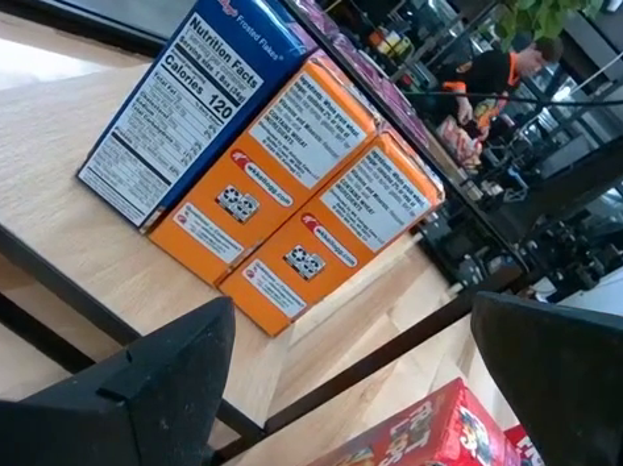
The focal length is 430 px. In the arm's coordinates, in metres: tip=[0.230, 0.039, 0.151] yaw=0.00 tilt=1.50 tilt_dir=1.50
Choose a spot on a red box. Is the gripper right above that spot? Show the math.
Red box: at (443, 439)
Spot straight below the gripper: below the picture
Offset right in the picture ≈ 0.079 m
Offset up in the picture ≈ 0.022 m
Picture right, in the arm's axes = (cos(yaw), sin(yaw)) = (cos(0.00), sin(0.00)) = (1.000, 0.000)
Picture up, in the arm's axes = (-sin(yaw), cos(yaw)) = (0.000, 1.000)
Move = offset right × picture right + offset up × picture up = 0.079 × (1.000, 0.000) + 0.022 × (0.000, 1.000) = (0.079, 0.022) m
Goal = tip + move = (0.230, 0.039) + (0.079, 0.022) = (0.309, 0.061) m
Length of the move = √(0.079² + 0.022²) = 0.082 m
Lined up (within 0.02 m)? 0.082 ≥ 0.02, so no
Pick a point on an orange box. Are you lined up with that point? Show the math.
Orange box: at (307, 136)
Spot straight below the gripper: below the picture
Offset right in the picture ≈ -0.029 m
Offset up in the picture ≈ 0.083 m
Picture right, in the arm's axes = (cos(yaw), sin(yaw)) = (cos(0.00), sin(0.00)) = (1.000, 0.000)
Picture up, in the arm's axes = (-sin(yaw), cos(yaw)) = (0.000, 1.000)
Move = offset right × picture right + offset up × picture up = -0.029 × (1.000, 0.000) + 0.083 × (0.000, 1.000) = (-0.029, 0.083) m
Goal = tip + move = (0.230, 0.039) + (-0.029, 0.083) = (0.201, 0.122) m
Length of the move = √((-0.029)² + 0.083²) = 0.088 m
Lined up (within 0.02 m)? 0.088 ≥ 0.02, so no
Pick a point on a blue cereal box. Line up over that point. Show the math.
Blue cereal box: at (240, 46)
Spot straight below the gripper: below the picture
Offset right in the picture ≈ -0.070 m
Offset up in the picture ≈ 0.083 m
Picture right, in the arm's axes = (cos(yaw), sin(yaw)) = (cos(0.00), sin(0.00)) = (1.000, 0.000)
Picture up, in the arm's axes = (-sin(yaw), cos(yaw)) = (0.000, 1.000)
Move = offset right × picture right + offset up × picture up = -0.070 × (1.000, 0.000) + 0.083 × (0.000, 1.000) = (-0.070, 0.083) m
Goal = tip + move = (0.230, 0.039) + (-0.070, 0.083) = (0.160, 0.122) m
Length of the move = √((-0.070)² + 0.083²) = 0.109 m
Lined up already (within 0.02 m)? 0.109 ≥ 0.02, so no
